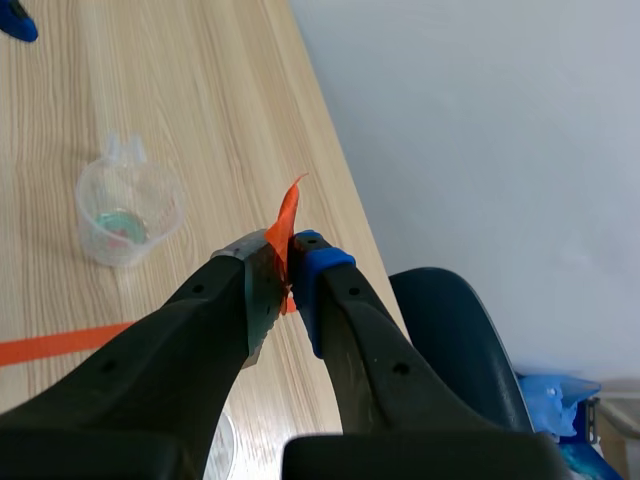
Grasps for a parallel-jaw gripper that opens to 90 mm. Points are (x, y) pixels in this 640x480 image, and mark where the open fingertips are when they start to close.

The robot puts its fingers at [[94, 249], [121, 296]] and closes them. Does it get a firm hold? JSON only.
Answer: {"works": false, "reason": "finger_hits_object"}

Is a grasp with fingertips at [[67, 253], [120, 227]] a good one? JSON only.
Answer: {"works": true}

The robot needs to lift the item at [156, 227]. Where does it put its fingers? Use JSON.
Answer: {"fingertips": [[137, 228], [167, 269]]}

